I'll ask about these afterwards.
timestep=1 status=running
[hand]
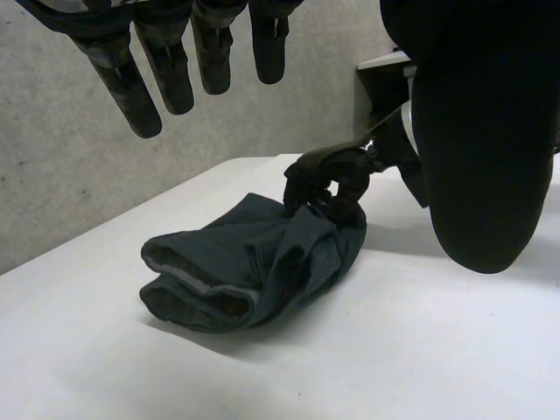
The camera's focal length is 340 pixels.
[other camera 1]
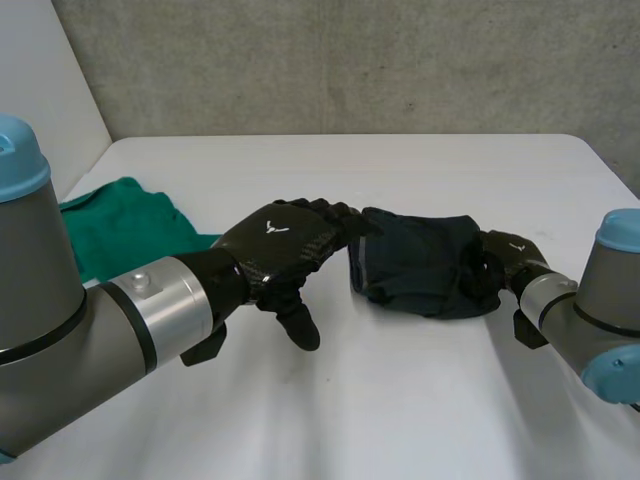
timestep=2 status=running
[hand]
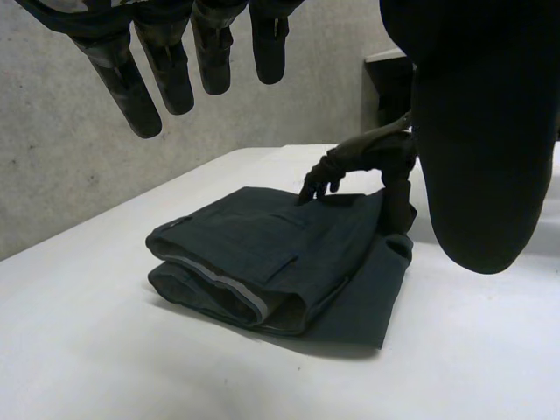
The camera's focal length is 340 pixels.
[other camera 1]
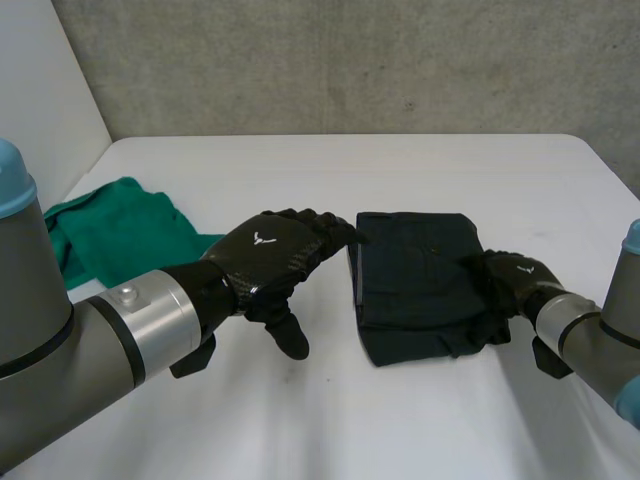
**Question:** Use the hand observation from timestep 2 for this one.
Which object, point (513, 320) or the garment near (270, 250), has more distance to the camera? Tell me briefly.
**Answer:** The garment near (270, 250), by depth.

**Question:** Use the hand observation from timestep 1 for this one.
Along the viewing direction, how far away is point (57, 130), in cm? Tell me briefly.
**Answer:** Around 65.6 cm.

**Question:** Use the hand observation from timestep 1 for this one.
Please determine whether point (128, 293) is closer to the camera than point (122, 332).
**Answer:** no

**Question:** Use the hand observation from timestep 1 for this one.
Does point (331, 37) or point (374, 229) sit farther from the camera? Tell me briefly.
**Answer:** Point (331, 37).

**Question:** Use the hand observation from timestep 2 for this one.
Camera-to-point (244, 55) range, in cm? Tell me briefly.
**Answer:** The camera is 103.4 cm from point (244, 55).

